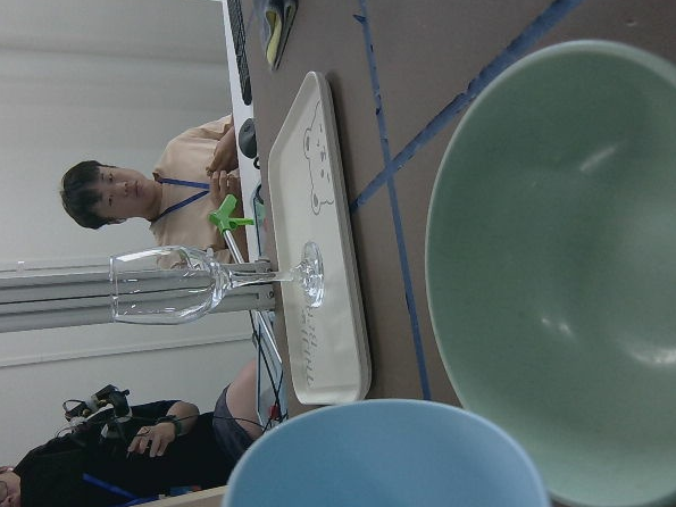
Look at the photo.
Q: If I'm looking through this camera, how far away is point x=193, y=418? Roughly is fine.
A: 157 centimeters.
Q: Estimate how far from the lens point x=424, y=337 is. Roughly is fine.
A: 35 centimeters.
Q: Please give distance of point x=499, y=173 from point x=424, y=337. Roughly is fine.
A: 17 centimeters.
Q: Which is farther from the spot the photo was taken from, point x=639, y=504 or point x=499, y=173?
A: Point x=499, y=173.
Q: Report the depth value at point x=436, y=25. Roughly is fine.
A: 31 centimeters.
Q: How far into the scene is point x=609, y=343, counting from the camera? Roughly is fine.
A: 18 centimeters.
Q: Tell me the distance between the camera and point x=569, y=410. Roughly is fine.
A: 18 centimeters.
